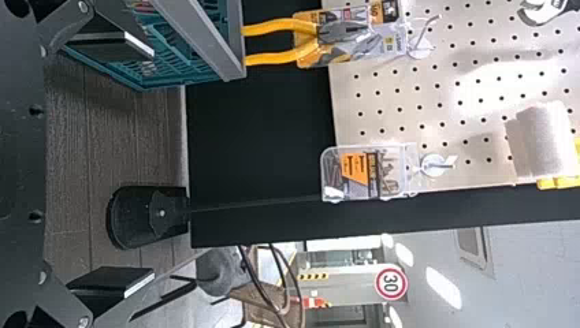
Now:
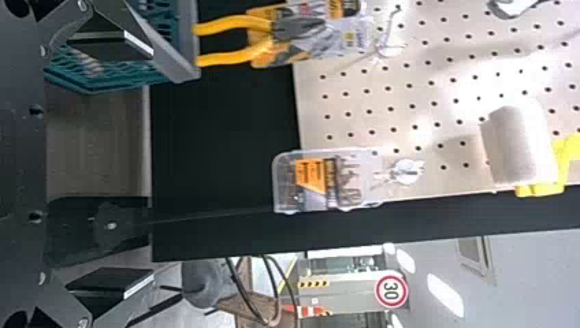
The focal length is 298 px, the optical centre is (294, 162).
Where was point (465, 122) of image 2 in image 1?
[489, 120]
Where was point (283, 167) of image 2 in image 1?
[330, 160]
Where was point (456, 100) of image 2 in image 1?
[480, 100]
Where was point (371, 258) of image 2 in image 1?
[369, 252]
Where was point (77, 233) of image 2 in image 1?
[137, 218]
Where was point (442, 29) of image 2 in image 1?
[468, 33]
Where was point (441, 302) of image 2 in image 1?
[439, 295]
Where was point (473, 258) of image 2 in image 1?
[472, 252]
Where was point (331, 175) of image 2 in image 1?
[373, 168]
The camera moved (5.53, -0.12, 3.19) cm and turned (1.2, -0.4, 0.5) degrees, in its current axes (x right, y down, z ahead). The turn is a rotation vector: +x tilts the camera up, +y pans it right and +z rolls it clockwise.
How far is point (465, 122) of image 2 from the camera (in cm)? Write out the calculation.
Match in image 1: (489, 120)
Lens distortion: small
Without the rotation = (489, 120) rotated by (-1.2, 0.4, -0.5) degrees = (491, 124)
Disparity in x = 491 - 465 = 26 px
Pixels from centre = 491 - 294 = 197 px
Depth = (focal length * move right - pixels from centre * move ahead) / disparity = (298 * 5.53 - 197 * 3.19) / 26 = (1647.94 - 628.43) / 26 = 1019.51 / 26 = 39.2 cm
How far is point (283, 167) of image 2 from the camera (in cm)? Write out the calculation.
Match in image 1: (330, 160)
Lens distortion: small
Without the rotation = (330, 160) rotated by (-1.2, 0.4, -0.5) degrees = (332, 166)
Disparity in x = 332 - 283 = 49 px
Pixels from centre = 332 - 294 = 38 px
Depth = (focal length * move right - pixels from centre * move ahead) / disparity = (298 * 5.53 - 38 * 3.19) / 49 = (1647.94 - 121.22) / 49 = 1526.72 / 49 = 31.2 cm
